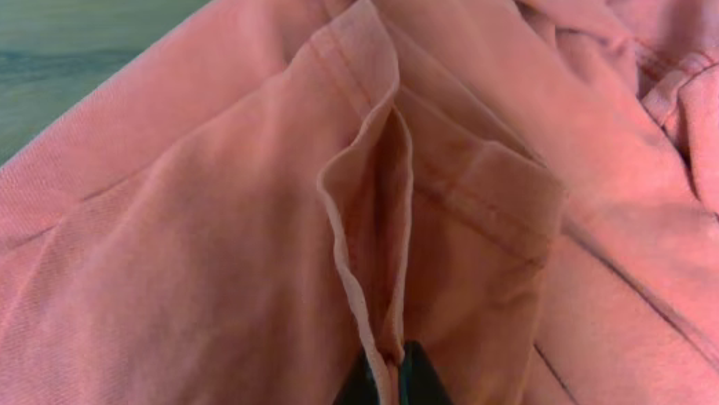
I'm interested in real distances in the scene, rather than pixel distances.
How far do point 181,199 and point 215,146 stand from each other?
15mm

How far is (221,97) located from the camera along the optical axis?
0.392ft

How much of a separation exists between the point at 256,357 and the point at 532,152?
0.084 meters

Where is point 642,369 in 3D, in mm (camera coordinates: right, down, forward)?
(72, 42, 107)

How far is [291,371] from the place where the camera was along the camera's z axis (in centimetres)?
10.1

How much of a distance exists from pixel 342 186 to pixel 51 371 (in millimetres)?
74

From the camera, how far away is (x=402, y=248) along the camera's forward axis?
0.105 m

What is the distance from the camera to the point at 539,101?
0.119 m

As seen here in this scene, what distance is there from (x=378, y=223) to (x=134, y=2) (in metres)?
0.093

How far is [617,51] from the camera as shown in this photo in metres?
0.132

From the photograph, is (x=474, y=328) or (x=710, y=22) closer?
(x=474, y=328)

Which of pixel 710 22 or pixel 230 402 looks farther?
pixel 710 22

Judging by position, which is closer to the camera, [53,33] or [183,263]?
[183,263]

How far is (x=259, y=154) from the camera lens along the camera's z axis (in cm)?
11.3

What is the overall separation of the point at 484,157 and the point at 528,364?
4.9 centimetres

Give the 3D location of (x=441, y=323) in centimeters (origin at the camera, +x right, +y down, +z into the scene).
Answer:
(2.0, 2.9, 10.4)

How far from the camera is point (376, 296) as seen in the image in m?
0.104

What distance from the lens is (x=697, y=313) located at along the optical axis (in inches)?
4.39

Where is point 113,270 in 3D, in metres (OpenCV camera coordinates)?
(-0.056, 0.016, 0.104)

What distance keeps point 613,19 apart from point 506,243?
8.2 centimetres

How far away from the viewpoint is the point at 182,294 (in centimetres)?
10.3
